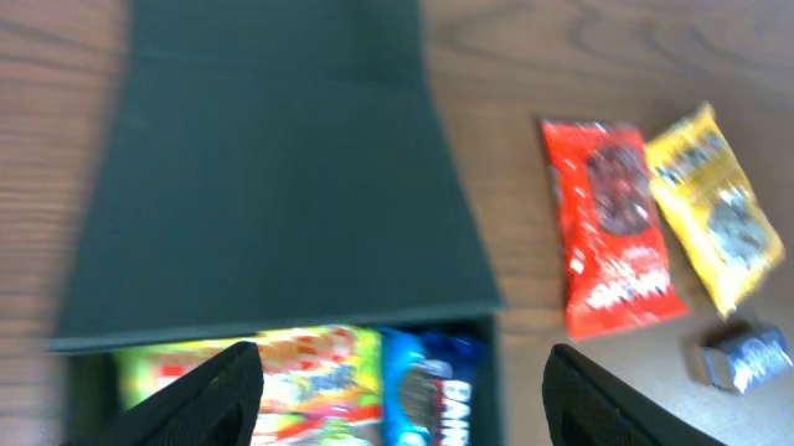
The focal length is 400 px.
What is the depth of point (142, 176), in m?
0.20
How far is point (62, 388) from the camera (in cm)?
15.5
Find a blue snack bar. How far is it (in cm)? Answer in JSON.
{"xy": [748, 358], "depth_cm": 35.3}
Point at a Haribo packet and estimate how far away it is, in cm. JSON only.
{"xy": [701, 190], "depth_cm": 36.0}
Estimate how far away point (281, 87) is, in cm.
26.3
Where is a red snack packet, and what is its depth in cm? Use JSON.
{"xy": [622, 296], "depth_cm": 32.1}
